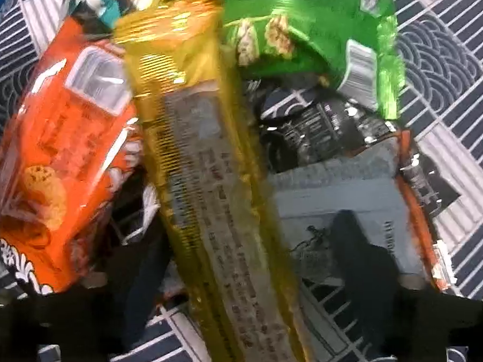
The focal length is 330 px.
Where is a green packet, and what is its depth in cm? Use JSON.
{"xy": [311, 40], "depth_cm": 15.4}
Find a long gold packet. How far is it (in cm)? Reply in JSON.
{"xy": [214, 163], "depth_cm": 9.3}
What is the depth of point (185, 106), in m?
0.095
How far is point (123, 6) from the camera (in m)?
0.164
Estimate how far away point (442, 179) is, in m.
0.180
